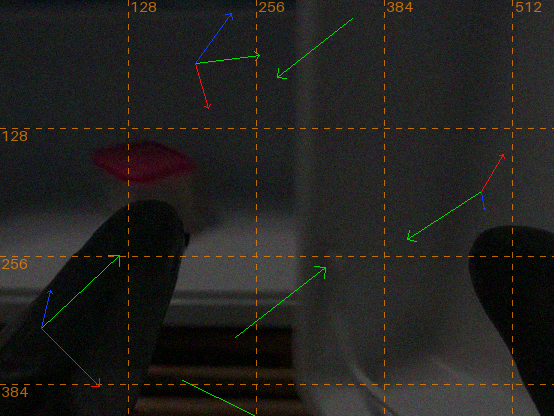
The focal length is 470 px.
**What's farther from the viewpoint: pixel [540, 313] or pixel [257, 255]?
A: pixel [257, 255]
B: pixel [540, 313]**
A

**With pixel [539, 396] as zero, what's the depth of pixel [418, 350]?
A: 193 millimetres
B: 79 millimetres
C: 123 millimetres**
C

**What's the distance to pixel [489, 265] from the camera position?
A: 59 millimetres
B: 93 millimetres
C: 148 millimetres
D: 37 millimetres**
B

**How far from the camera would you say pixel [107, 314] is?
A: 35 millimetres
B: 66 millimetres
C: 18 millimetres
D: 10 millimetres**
B

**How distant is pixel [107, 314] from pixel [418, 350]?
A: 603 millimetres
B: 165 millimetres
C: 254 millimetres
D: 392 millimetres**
B

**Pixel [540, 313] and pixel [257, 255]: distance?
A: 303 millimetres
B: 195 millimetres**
A

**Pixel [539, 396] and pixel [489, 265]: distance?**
26 millimetres

